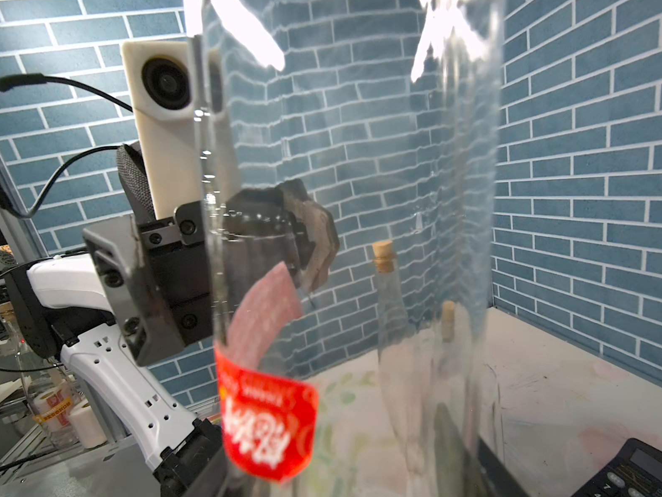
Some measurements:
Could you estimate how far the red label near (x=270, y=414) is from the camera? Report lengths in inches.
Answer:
2.3 in, roughly.
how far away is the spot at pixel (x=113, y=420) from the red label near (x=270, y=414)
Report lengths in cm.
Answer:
Around 82.6 cm, point to point.
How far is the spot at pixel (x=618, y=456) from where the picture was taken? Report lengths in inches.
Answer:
That's 13.7 in.
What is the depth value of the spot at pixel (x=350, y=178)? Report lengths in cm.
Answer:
The depth is 8.9 cm.
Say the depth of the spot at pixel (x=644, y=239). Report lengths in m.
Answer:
Roughly 0.460 m.
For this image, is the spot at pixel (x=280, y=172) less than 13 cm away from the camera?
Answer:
yep
